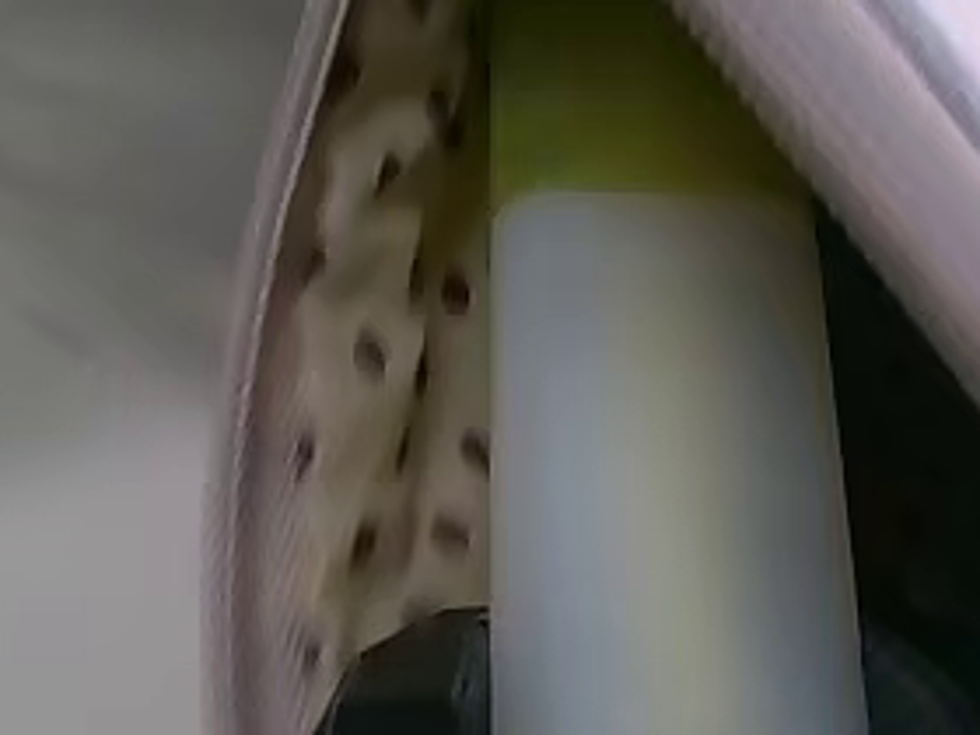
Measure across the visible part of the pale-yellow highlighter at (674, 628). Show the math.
True span: about 2.1 cm
Edges: (495, 629), (856, 627)
Apparent span = sqrt((856 - 495)^2 + (629 - 627)^2) = 361 px
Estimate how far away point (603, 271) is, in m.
0.085
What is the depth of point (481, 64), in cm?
9.7
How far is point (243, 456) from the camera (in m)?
0.110
